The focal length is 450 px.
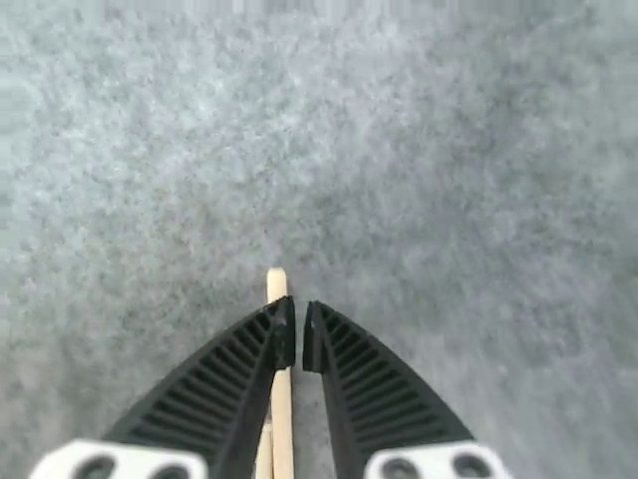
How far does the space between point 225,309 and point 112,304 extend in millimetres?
40

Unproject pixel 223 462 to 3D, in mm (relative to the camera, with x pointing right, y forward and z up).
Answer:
(-18, 77, -38)

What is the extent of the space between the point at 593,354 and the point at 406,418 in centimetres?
6.5

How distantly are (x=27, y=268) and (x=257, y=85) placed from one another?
0.102m

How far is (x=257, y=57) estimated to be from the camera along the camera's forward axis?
0.136 m

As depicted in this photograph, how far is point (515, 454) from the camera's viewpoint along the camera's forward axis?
0.409 ft

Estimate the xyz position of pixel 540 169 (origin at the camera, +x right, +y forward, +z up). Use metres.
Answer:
(0.057, 0.122, 0.019)

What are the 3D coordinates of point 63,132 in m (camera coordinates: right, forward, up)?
(-0.089, 0.151, 0.036)

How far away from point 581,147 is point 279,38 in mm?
90

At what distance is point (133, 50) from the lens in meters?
0.145

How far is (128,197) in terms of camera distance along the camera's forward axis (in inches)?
5.78

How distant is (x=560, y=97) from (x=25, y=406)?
19.8 cm

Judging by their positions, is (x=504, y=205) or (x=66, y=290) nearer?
(x=504, y=205)

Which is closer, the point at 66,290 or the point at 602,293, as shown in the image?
the point at 602,293

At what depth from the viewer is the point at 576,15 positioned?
0.119m

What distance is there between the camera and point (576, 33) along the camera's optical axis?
119 millimetres

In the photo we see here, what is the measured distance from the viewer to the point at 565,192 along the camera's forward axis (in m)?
0.121

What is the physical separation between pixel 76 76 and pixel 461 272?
0.138m

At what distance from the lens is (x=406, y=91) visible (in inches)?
5.04

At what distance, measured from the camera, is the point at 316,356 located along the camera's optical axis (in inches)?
4.46
